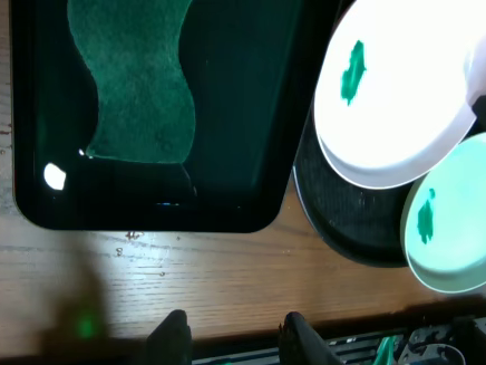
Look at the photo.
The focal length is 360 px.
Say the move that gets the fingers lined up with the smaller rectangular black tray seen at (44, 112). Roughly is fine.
13cm to the left; 2cm up
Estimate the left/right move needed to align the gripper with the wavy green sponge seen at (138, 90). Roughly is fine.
6cm to the left
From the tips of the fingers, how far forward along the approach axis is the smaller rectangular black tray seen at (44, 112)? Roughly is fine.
About 17cm
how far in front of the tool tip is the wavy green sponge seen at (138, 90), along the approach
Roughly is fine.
About 16cm
